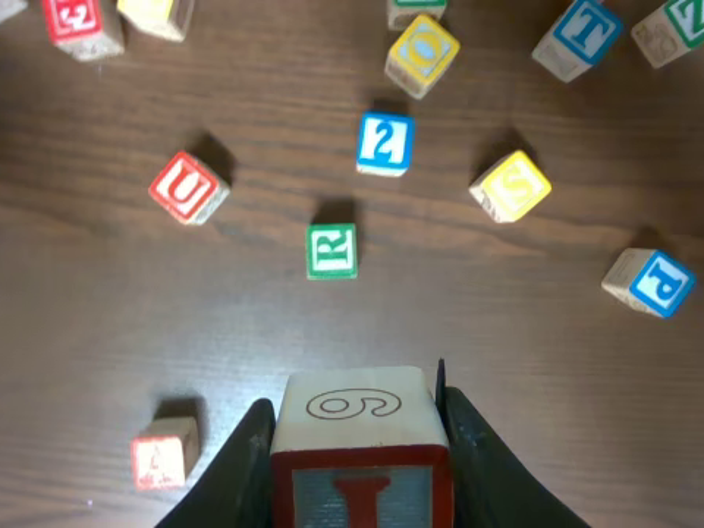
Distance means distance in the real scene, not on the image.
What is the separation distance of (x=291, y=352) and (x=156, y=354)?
0.087 m

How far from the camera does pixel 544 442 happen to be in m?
0.311

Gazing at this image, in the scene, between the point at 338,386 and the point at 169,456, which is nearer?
the point at 338,386

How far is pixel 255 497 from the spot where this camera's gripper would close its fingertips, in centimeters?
2.7

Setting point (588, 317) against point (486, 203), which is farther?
point (588, 317)

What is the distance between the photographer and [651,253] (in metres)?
0.273

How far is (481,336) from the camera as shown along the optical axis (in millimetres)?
306

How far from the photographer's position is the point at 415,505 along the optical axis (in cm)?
7.6

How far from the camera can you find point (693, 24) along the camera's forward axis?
26.5 centimetres

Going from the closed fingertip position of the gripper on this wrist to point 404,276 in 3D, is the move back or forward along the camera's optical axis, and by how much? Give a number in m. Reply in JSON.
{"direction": "forward", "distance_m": 0.208}

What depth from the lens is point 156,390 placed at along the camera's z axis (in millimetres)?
305

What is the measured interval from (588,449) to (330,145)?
0.258 metres

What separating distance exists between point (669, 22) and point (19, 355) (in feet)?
1.446

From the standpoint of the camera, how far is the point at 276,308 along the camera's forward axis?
0.303 metres

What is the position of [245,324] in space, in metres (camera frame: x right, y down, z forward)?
(-0.068, 0.039, 0.303)

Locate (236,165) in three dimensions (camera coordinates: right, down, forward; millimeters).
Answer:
(-72, -62, 297)

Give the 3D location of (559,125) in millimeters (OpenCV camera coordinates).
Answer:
(130, -87, 298)

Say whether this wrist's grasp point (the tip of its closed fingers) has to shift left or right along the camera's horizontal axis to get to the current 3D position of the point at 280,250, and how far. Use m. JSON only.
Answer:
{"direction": "left", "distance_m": 0.044}

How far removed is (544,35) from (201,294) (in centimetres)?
25.9

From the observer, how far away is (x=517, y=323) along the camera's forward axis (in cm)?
30.5

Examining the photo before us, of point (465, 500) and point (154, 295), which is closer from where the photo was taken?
point (465, 500)

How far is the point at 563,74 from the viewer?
28.8cm

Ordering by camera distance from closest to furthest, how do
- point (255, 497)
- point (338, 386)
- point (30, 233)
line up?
point (255, 497), point (338, 386), point (30, 233)

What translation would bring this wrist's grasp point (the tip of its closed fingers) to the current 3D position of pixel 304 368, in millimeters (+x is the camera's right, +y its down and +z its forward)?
(-29, 33, 211)

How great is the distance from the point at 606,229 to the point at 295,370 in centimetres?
21.7

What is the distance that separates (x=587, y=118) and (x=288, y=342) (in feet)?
0.773

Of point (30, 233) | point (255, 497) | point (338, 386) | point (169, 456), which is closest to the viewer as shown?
point (255, 497)
